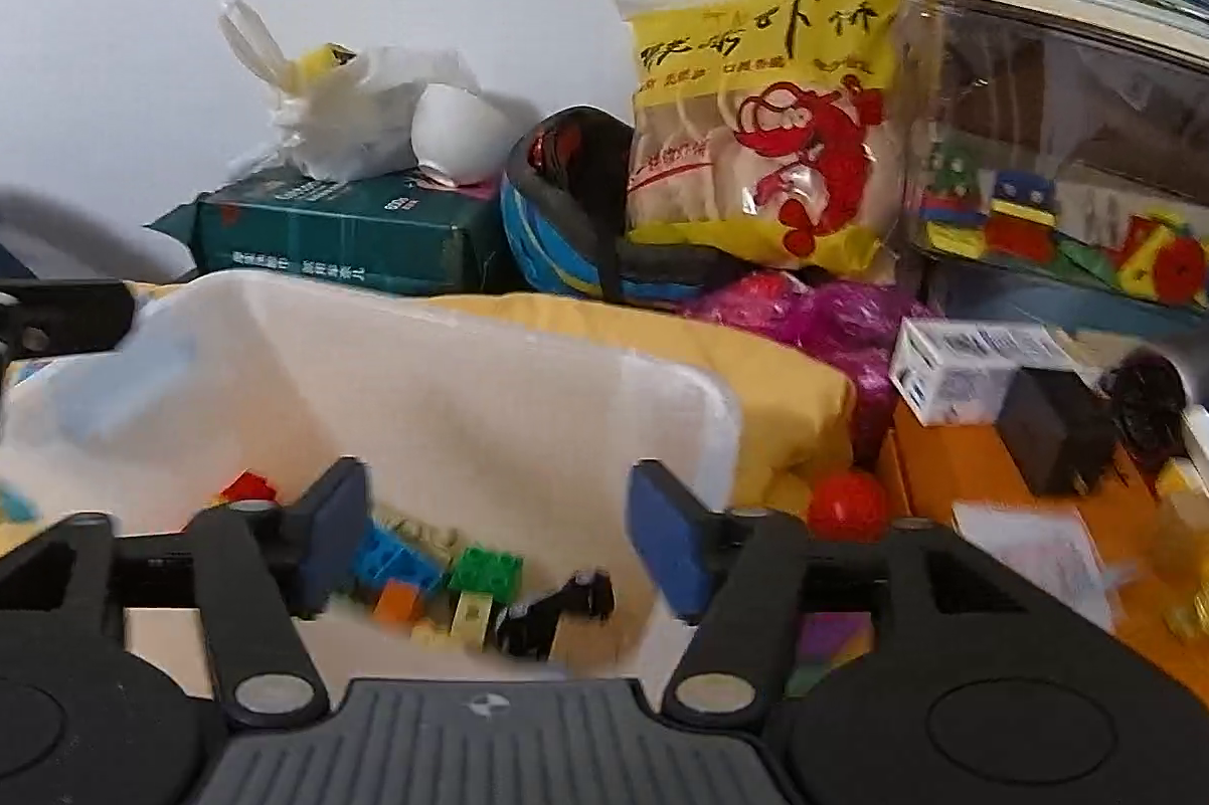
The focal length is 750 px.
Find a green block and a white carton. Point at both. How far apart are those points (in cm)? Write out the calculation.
Green block: pixel (484, 570), depth ≈ 35.3 cm
White carton: pixel (953, 370), depth ≈ 32.4 cm
Offset in the image plane ≈ 25.3 cm
Depth offset = 35.3 - 32.4 = 2.9 cm
Straight-line distance = sqrt(offset in the image plane^2 + depth offset^2) = sqrt(25.3^2 + 2.9^2) = 25.5 cm
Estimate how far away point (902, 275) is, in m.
0.461
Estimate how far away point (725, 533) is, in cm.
9.4
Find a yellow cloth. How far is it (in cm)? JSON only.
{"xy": [797, 402], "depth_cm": 37.8}
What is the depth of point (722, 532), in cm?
9.4
